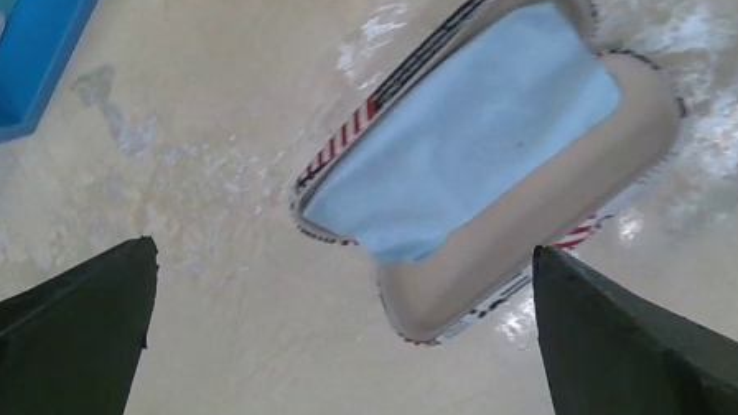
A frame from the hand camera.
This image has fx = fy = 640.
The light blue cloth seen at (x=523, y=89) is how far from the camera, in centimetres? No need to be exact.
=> Roughly 27 cm.
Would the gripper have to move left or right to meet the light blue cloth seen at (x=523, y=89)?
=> Right.
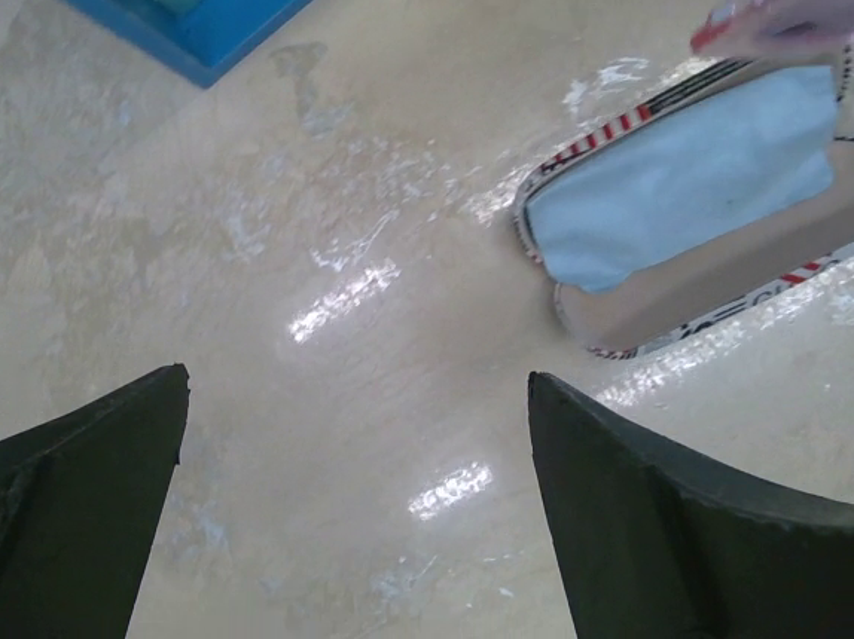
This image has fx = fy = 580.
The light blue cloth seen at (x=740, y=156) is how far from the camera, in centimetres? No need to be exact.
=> Roughly 27 cm.
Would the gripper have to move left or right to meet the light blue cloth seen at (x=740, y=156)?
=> Right.
